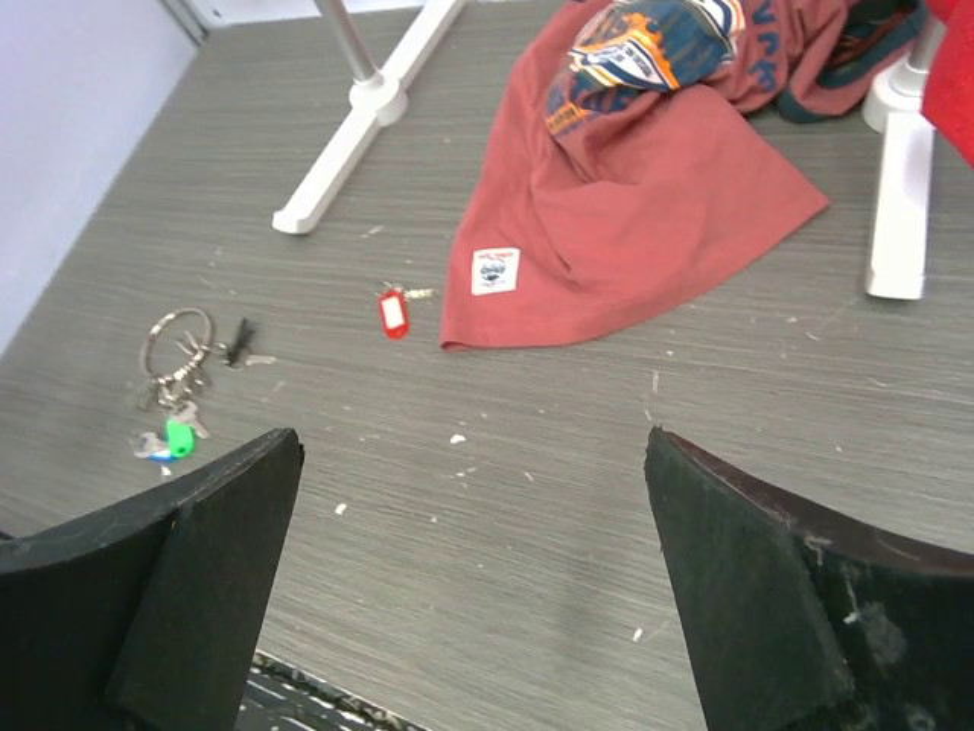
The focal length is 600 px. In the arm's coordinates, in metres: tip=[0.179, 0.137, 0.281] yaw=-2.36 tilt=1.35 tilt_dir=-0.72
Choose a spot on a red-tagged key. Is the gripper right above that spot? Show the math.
Red-tagged key: pixel (393, 312)
Spot straight below the gripper: (603, 585)
Gap right in the image ≈ -0.161 m
Gap up in the image ≈ 0.232 m
Image right, in the arm's axes = (cos(yaw), sin(yaw)) = (cos(-2.36), sin(-2.36)) = (-0.710, -0.704)
Image up, in the arm's axes = (-sin(yaw), cos(yaw)) = (0.704, -0.710)
Move = gap right × image right + gap up × image up = -0.161 × (-0.710, -0.704) + 0.232 × (0.704, -0.710) = (0.278, -0.051) m
New position = tip + move = (0.179, 0.137) + (0.278, -0.051) = (0.457, 0.086) m
Distance to move = √(0.278² + (-0.051)²) = 0.283 m
Lined up (within 0.02 m)? 0.283 ≥ 0.02, so no
